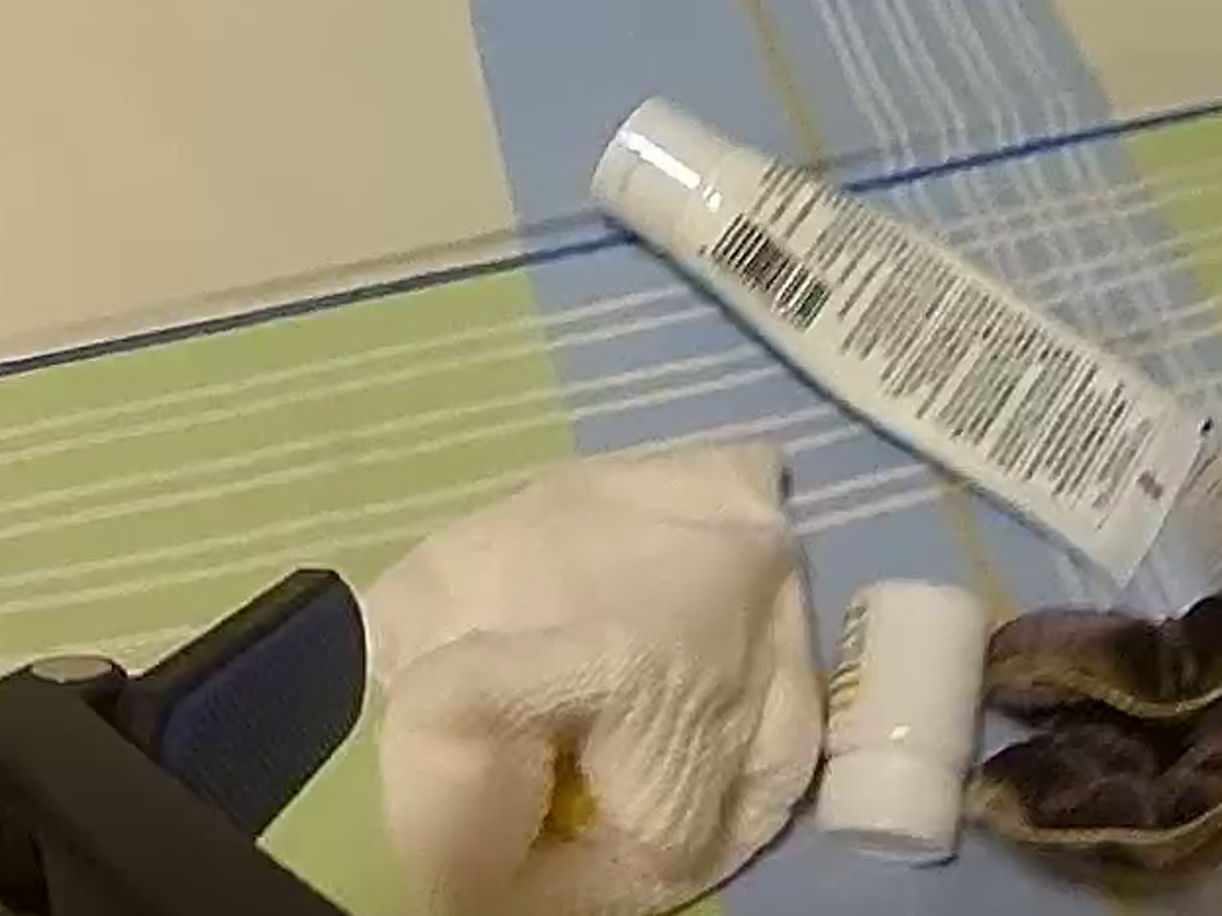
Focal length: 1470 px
| the white tube at (973,379) long side | 14.0 centimetres. |
| required jaw opening for the white tube at (973,379) | 4.1 centimetres. |
| viewer distance to the white tube at (973,379) | 30.1 centimetres. |
